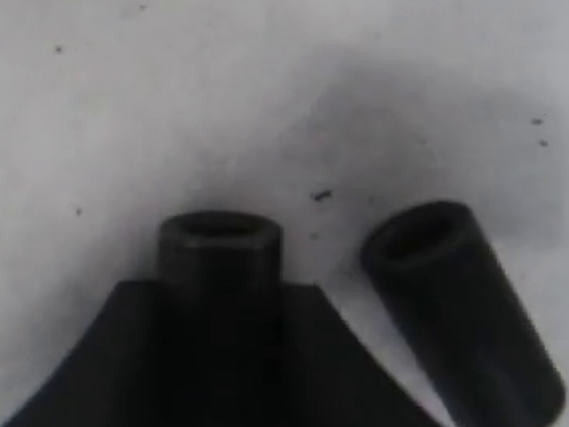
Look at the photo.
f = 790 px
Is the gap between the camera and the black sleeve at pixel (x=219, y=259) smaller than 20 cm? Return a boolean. True
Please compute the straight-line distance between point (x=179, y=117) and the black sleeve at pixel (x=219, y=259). About 2.2 cm
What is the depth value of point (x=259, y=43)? About 11.0 cm
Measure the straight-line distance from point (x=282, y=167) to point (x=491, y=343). About 3.7 cm
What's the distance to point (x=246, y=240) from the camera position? About 10.3 cm
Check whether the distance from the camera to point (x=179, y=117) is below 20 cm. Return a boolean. True
